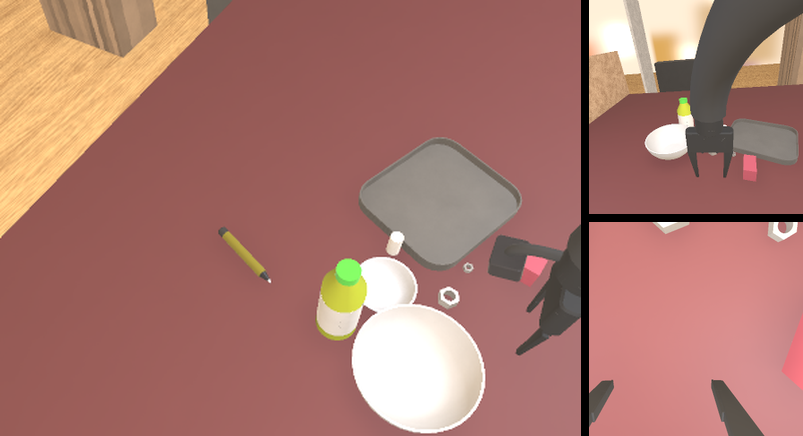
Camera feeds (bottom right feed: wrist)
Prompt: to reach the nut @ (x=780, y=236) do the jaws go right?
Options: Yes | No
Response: Yes

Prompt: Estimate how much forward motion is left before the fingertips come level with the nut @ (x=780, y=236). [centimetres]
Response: 0.8 centimetres

